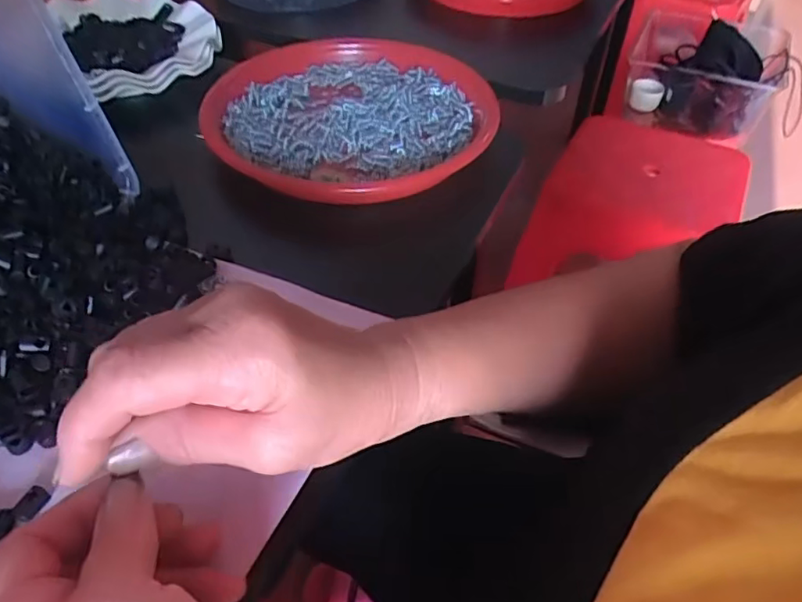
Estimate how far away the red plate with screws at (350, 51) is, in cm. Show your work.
Edge pixels: (199, 119), (501, 119)
Real size ≈ 25.1 cm
Size in pixels = 501 - 199 = 302 px
Focal length ≈ 580 px
Depth = focal length · real size / size in pixels = 580 · 25.1 / 302 = 48.2 cm
